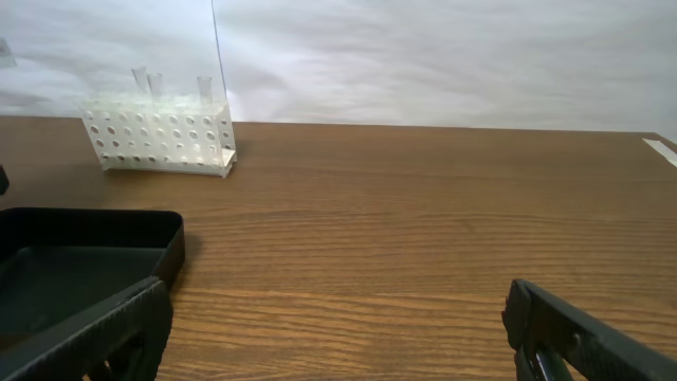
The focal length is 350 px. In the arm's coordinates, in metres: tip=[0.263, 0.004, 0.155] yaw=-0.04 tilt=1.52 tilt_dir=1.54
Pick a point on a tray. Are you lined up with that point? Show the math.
Tray: at (86, 238)
Going straight down, the gripper lands: below the image
Gap right in the image ≈ -0.251 m
Gap up in the image ≈ 0.193 m
Image right, in the arm's axes = (cos(yaw), sin(yaw)) = (cos(-0.04), sin(-0.04)) = (0.999, -0.040)
Image up, in the arm's axes = (-sin(yaw), cos(yaw)) = (0.040, 0.999)
Move = gap right × image right + gap up × image up = -0.251 × (0.999, -0.040) + 0.193 × (0.040, 0.999) = (-0.243, 0.203) m
Target = tip + move = (0.263, 0.004) + (-0.243, 0.203) = (0.020, 0.207) m
Distance to move = √((-0.243)² + 0.203²) = 0.317 m
Lined up (within 0.02 m)? 0.317 ≥ 0.02, so no
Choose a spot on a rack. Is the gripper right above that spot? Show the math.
Rack: at (159, 134)
Going straight down, the gripper lands: below the image
Gap right in the image ≈ -0.236 m
Gap up in the image ≈ 0.346 m
Image right, in the arm's axes = (cos(yaw), sin(yaw)) = (cos(-0.04), sin(-0.04)) = (0.999, -0.040)
Image up, in the arm's axes = (-sin(yaw), cos(yaw)) = (0.040, 0.999)
Move = gap right × image right + gap up × image up = -0.236 × (0.999, -0.040) + 0.346 × (0.040, 0.999) = (-0.222, 0.355) m
Target = tip + move = (0.263, 0.004) + (-0.222, 0.355) = (0.041, 0.359) m
Distance to move = √((-0.222)² + 0.355²) = 0.419 m
Lined up (within 0.02 m)? 0.419 ≥ 0.02, so no
